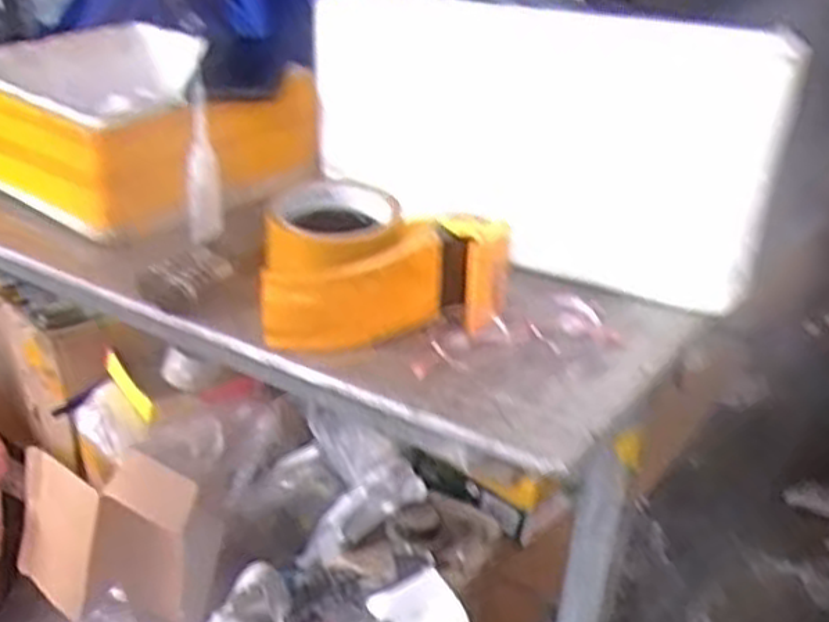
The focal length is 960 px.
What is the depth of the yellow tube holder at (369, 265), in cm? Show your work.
Edges: (260, 273), (507, 271)
Actual span ≈ 16.8 cm
Apparent span = sqrt((507 - 260)^2 + (273 - 271)^2) = 247 px
Depth = focal length * actual span / apparent span = 960 * 16.8 / 247 = 65.3 cm
